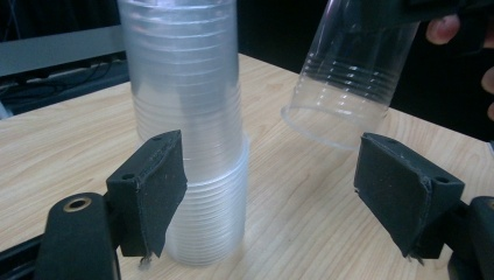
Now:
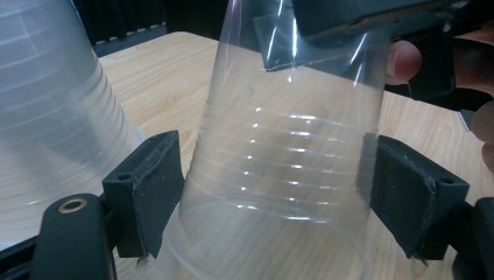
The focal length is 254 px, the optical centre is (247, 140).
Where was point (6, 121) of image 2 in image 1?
[208, 107]
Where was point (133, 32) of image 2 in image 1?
hidden
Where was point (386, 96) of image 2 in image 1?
[418, 122]
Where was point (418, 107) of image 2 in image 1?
[449, 135]
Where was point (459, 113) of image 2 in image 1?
[488, 144]
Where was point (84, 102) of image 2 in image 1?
[236, 100]
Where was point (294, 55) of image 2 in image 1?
moved
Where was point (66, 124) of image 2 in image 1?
[228, 112]
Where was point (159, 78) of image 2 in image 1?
hidden
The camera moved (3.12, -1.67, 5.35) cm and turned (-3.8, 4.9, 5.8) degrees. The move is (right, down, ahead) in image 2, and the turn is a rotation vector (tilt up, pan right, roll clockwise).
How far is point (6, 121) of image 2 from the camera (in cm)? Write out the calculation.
Match in image 1: (208, 107)
Lens distortion: small
With the camera's turn undone = (208, 107) rotated by (3.8, -4.9, -5.8) degrees = (181, 94)
Disparity in x = 181 − 6 = 175 px
Pixels from centre = 181 − 247 = -66 px
Depth = (focal length × move right − pixels from centre × move ahead) ÷ disparity = (254 × 3.12 − (-66) × 5.35) ÷ 175 = (792.48 − (-353.1)) ÷ 175 = 1145.58 ÷ 175 = 6.5 cm
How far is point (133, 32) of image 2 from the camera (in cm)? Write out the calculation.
Match in image 1: hidden, so can't triangulate
Depth by eye ≈ 215.8 cm
